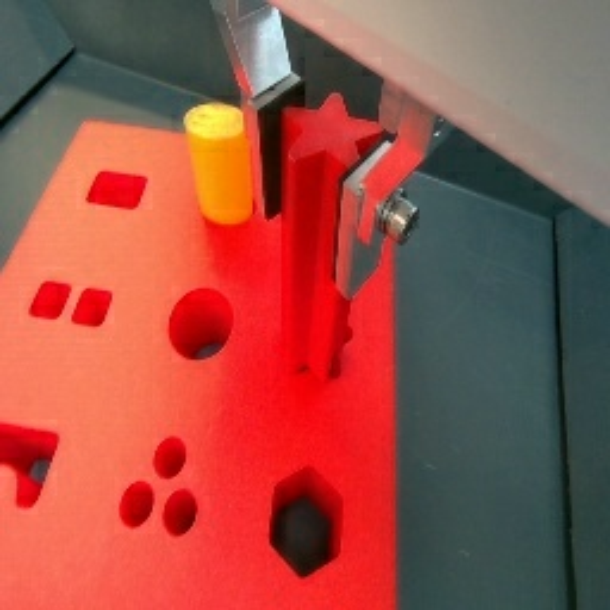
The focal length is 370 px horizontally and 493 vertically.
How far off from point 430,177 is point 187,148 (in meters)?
0.214

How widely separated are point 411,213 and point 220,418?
0.124 meters

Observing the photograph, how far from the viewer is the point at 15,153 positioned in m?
0.326

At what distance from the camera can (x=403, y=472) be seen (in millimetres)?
229

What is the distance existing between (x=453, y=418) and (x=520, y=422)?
46 mm

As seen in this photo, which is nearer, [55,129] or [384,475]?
[384,475]

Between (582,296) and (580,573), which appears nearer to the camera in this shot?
(580,573)

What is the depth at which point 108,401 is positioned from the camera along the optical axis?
0.612 ft

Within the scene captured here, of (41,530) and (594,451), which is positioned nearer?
(41,530)

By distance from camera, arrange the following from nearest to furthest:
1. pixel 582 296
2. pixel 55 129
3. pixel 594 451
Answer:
pixel 594 451 → pixel 582 296 → pixel 55 129

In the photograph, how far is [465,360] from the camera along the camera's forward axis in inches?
10.39

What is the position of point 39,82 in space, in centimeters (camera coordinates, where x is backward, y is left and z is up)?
(-36.6, 25.7, 16.6)

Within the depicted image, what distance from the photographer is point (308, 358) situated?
188 millimetres

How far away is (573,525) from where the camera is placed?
0.214m

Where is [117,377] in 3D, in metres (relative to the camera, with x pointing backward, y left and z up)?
(-0.192, 0.094, -0.028)

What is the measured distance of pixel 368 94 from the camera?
325mm

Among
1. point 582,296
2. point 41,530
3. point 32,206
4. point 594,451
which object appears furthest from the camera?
point 32,206

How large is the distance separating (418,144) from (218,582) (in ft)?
0.489

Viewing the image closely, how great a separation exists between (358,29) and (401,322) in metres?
0.214

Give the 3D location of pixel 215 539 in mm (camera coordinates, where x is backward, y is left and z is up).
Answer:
(-163, 36, -78)

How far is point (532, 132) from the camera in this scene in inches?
2.46

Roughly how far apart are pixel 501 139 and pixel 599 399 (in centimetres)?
23.8

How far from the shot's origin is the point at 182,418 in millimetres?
185
